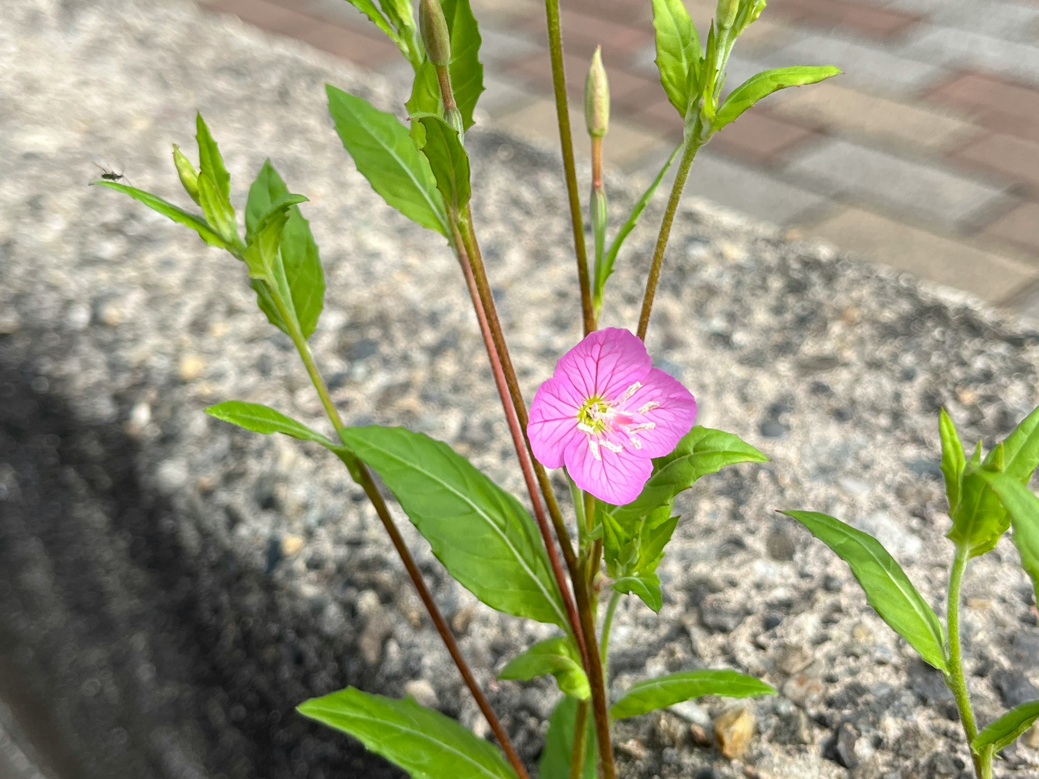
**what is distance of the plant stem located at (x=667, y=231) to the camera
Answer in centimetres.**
Estimated at 14.2 centimetres.

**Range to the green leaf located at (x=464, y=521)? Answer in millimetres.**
The camera is 154 millimetres from the green leaf located at (x=464, y=521).

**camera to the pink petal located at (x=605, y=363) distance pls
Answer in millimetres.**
Depth: 142 millimetres.

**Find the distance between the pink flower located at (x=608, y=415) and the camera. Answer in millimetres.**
The depth is 142 millimetres.

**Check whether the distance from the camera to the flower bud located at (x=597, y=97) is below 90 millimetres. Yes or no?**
No

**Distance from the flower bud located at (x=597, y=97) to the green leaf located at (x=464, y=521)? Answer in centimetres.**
It comes to 4.6 centimetres.

